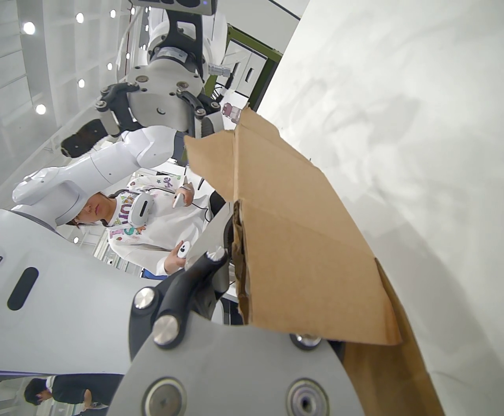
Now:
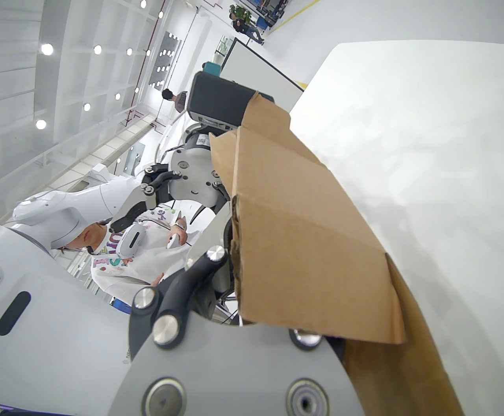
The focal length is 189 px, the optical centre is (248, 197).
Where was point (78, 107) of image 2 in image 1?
[73, 85]
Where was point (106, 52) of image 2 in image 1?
[89, 19]
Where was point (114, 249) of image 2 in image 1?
[126, 219]
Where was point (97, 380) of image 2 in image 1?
[116, 338]
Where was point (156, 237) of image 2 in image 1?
[165, 205]
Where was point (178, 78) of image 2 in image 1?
hidden
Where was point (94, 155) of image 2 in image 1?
hidden
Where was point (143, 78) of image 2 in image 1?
[132, 41]
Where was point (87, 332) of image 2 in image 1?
[101, 296]
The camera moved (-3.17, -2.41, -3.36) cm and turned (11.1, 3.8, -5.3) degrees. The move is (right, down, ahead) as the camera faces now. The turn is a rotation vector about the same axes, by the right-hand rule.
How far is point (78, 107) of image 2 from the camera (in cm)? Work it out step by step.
Same point in image 1: (73, 85)
Lens distortion: too large to triangulate
Depth by eye ≈ 452.7 cm
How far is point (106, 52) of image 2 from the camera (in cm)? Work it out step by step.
Same point in image 1: (89, 19)
Lens distortion: too large to triangulate
Depth by eye ≈ 441.4 cm
